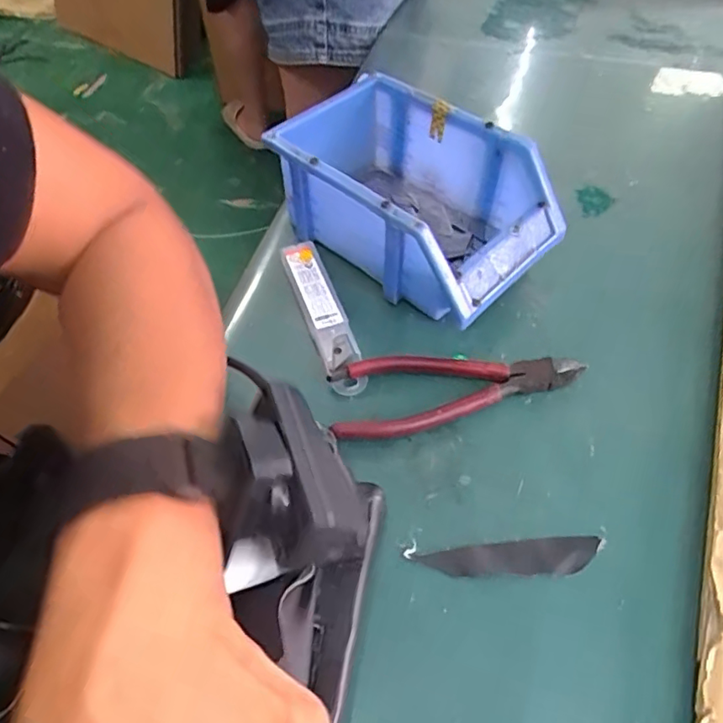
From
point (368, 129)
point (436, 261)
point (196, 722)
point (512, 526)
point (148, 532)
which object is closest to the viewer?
point (196, 722)

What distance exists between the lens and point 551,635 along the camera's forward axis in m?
0.27

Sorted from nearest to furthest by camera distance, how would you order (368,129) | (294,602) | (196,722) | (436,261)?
(196,722), (294,602), (436,261), (368,129)

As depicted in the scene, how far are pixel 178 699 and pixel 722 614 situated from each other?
23.9cm

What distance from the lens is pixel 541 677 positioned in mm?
259

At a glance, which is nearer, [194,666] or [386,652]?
[194,666]

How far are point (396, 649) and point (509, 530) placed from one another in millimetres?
83

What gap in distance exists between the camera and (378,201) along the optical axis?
1.151 feet

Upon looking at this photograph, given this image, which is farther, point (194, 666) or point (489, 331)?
point (489, 331)

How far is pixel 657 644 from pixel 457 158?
0.33 metres

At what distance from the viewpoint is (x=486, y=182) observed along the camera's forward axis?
0.42m

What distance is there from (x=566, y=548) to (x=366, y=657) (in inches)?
4.48

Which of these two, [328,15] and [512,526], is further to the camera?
[328,15]

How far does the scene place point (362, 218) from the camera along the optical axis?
37.7cm

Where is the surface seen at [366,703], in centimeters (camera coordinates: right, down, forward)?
(0.2, 15.3, 25.7)

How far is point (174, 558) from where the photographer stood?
18.0 cm

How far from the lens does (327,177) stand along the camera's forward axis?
0.37 meters

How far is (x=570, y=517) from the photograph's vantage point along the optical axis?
30.4 cm

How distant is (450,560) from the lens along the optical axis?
29.0 centimetres

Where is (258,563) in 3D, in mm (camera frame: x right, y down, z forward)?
(-41, 81, 231)

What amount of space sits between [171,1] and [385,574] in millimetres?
2121

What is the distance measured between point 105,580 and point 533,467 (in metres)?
0.23

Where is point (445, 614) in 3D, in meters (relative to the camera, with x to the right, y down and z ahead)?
(0.040, 0.122, 0.276)
